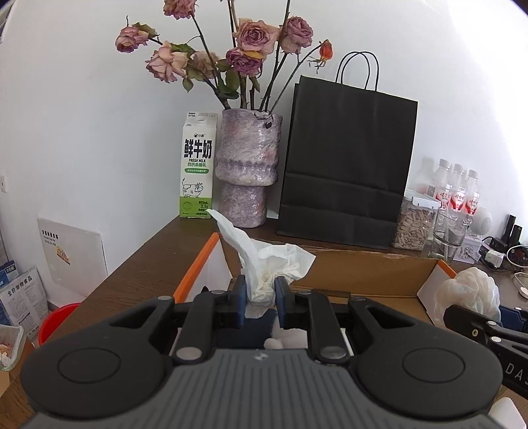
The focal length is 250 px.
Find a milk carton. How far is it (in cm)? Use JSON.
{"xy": [198, 165], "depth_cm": 50.9}
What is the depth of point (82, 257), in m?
0.760
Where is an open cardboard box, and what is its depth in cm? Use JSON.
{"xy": [363, 271], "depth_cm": 31.4}
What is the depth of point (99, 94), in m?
0.560
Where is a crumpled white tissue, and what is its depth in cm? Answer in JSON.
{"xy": [267, 261], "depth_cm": 14.6}
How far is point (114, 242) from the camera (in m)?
0.720
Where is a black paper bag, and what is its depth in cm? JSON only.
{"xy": [346, 165], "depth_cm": 46.3}
